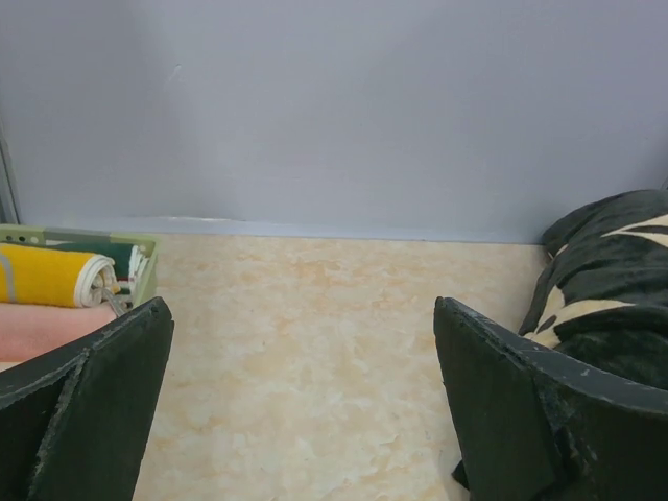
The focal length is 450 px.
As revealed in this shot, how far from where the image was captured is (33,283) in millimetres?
431

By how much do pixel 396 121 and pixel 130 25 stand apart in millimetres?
414

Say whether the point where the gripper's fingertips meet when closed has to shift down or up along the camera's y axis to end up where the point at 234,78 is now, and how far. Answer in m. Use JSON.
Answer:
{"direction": "up", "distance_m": 0.269}

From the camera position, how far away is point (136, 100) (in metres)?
0.629

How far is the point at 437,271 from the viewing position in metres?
0.766

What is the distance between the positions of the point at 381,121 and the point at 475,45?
176mm

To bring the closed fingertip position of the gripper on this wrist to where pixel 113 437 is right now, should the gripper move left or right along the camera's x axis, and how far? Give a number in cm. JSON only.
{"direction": "left", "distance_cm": 4.0}

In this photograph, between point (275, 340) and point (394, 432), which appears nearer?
point (394, 432)

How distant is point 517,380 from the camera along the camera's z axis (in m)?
0.095

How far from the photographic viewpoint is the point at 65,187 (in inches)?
26.55

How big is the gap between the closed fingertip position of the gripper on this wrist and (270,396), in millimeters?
377

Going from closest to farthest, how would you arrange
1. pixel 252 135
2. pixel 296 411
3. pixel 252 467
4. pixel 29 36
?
pixel 252 467, pixel 296 411, pixel 29 36, pixel 252 135

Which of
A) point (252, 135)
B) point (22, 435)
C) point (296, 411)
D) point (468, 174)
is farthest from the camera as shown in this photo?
point (468, 174)

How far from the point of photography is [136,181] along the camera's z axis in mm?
699

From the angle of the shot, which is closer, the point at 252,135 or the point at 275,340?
the point at 275,340

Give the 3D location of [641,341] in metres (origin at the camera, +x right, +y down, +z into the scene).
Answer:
(0.276, 0.082, 0.423)

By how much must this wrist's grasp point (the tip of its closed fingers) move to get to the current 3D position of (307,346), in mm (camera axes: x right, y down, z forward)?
(-24, 101, 419)

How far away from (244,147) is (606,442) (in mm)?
694

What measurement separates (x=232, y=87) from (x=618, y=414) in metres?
0.670

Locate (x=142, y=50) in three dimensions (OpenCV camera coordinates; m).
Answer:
(-0.262, -0.272, 0.593)

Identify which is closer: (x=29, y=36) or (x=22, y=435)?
(x=22, y=435)

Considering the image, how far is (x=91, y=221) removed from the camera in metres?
0.719

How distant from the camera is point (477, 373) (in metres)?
0.115

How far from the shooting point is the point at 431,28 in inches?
26.27

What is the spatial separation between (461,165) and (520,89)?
15.0cm

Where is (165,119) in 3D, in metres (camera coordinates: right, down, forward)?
(-0.252, -0.195, 0.654)
